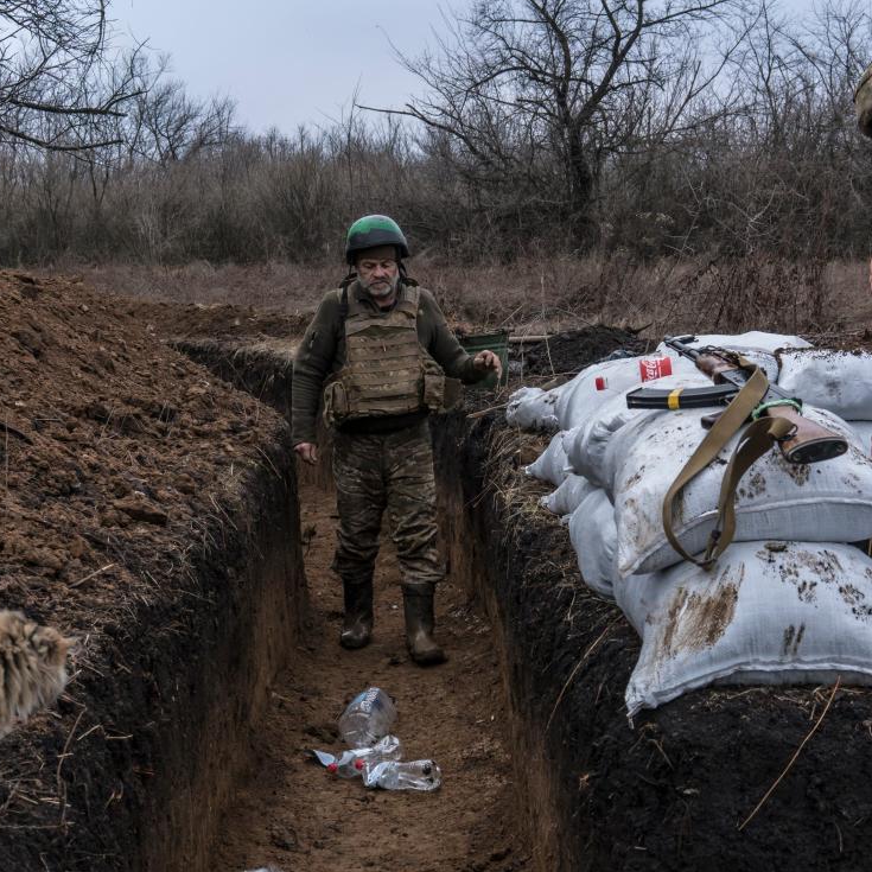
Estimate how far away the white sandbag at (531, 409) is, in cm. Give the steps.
Endpoints: (505, 409), (555, 409)
Physical size ≈ 33.2 cm
Size in pixels = 555 − 505 = 50 px
Focal length ≈ 1240 px
Depth = focal length × physical size ÷ size in pixels = 1240 × 33.2 ÷ 50 = 823.4 cm
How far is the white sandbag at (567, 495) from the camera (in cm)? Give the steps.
Endpoints: (550, 512), (585, 478)
Physical size ≈ 23.6 cm
Size in pixels = √((585 − 550)² + (512 − 478)²) = 49 px
Depth = focal length × physical size ÷ size in pixels = 1240 × 23.6 ÷ 49 = 597.2 cm
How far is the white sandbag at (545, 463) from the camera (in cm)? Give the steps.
Endpoints: (564, 433), (526, 475)
Physical size ≈ 31.0 cm
Size in pixels = √((564 − 526)² + (475 − 433)²) = 57 px
Depth = focal length × physical size ÷ size in pixels = 1240 × 31.0 ÷ 57 = 674.4 cm
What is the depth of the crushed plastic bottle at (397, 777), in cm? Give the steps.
Endpoints: (363, 776), (440, 775)
Physical size ≈ 38.8 cm
Size in pixels = √((440 − 363)² + (776 − 775)²) = 77 px
Depth = focal length × physical size ÷ size in pixels = 1240 × 38.8 ÷ 77 = 624.8 cm
